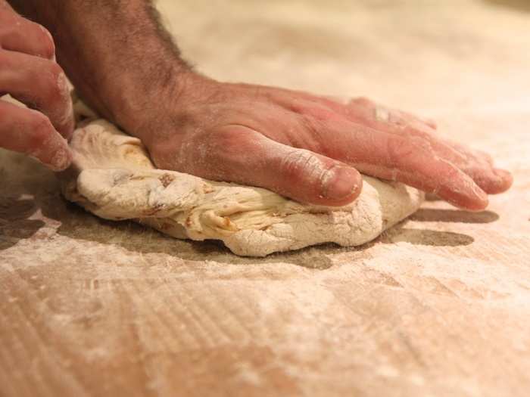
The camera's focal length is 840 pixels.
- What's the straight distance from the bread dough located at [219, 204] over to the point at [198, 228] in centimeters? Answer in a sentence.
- From the bread dough located at [219, 204] to the point at [198, 228] it is 1.6cm.
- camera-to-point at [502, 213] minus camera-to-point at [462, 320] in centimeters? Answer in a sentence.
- The depth gap between the point at [462, 320] and the farther point at [502, 213] is 10.6cm.
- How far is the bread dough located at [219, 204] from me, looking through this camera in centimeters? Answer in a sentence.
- The bread dough located at [219, 204] is at a depth of 41.3cm.
